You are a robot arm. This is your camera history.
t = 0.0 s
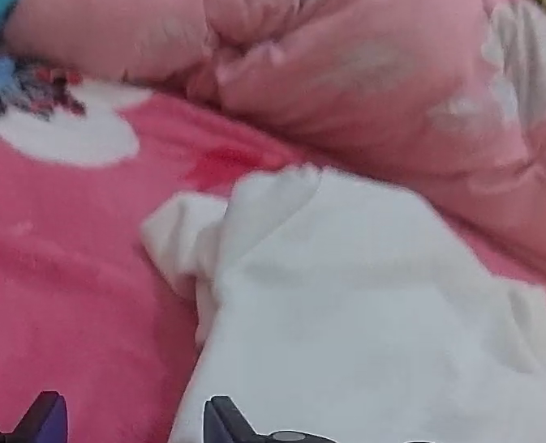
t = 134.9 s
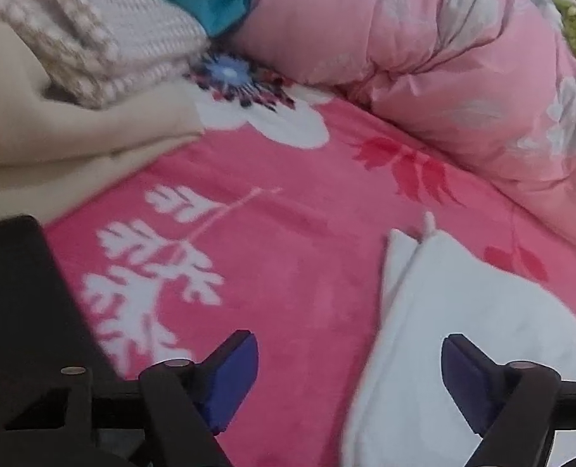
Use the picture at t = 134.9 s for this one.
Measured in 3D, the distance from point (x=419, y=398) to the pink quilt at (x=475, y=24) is 410 mm.
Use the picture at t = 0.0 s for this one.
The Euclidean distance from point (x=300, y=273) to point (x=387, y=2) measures 261 mm.
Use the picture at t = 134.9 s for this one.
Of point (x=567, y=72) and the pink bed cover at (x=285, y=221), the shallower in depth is the pink bed cover at (x=285, y=221).
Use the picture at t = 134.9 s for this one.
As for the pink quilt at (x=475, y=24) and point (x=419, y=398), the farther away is the pink quilt at (x=475, y=24).
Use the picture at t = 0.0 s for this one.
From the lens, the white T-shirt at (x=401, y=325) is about 262 mm away.
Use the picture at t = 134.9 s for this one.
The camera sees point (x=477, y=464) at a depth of 62 mm.
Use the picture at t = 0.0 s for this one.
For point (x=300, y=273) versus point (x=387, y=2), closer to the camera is point (x=300, y=273).
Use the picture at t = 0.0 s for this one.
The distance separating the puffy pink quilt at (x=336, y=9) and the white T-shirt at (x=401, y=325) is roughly 253 mm.
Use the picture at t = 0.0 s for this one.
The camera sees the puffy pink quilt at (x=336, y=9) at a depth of 420 mm.
